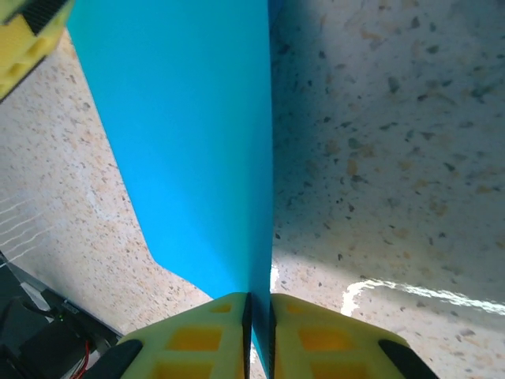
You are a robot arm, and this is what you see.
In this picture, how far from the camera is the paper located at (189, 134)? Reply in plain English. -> It's 4.0 in away.
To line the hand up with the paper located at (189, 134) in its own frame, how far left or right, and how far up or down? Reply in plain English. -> You'd move 0.9 in left and 1.7 in up.
